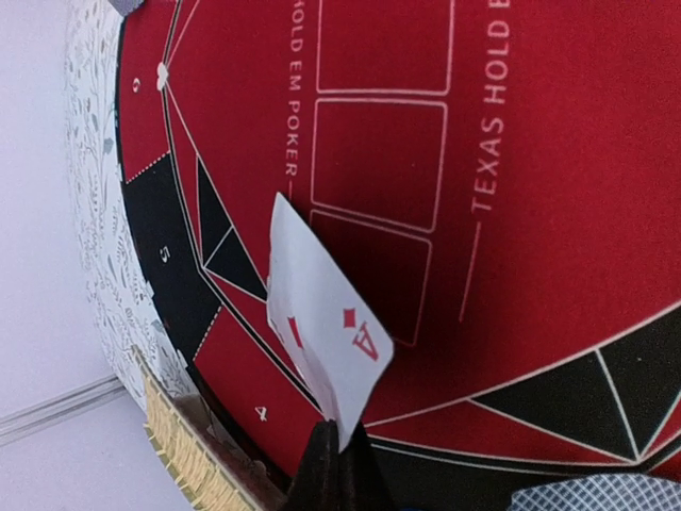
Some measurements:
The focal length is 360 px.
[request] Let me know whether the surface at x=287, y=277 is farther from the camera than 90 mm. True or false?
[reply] True.
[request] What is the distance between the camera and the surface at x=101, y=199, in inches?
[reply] That's 12.0 in.
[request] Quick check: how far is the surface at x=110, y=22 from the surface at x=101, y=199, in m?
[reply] Somewhere around 0.169 m.
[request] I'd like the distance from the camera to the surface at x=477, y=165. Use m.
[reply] 0.084 m from the camera.
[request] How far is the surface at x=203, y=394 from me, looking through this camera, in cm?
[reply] The depth is 23.1 cm.
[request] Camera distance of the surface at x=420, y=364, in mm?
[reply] Roughly 109 mm from the viewpoint.
